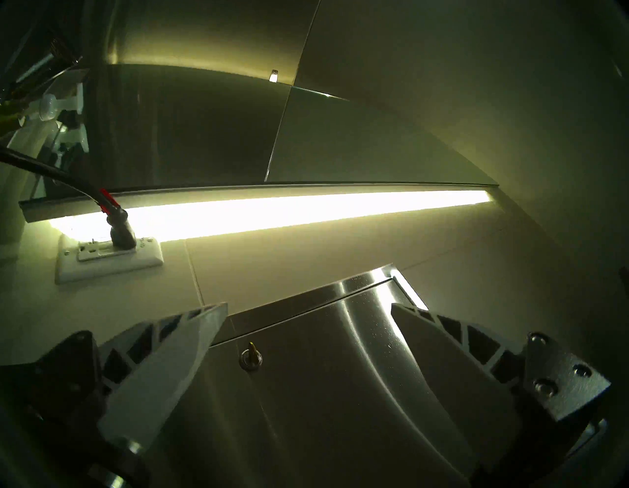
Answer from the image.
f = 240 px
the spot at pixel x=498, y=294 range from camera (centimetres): 47
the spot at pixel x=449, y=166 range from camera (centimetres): 80
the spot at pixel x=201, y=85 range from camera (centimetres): 55
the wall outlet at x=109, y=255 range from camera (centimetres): 24
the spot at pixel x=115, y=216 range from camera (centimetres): 23
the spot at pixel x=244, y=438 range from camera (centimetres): 18
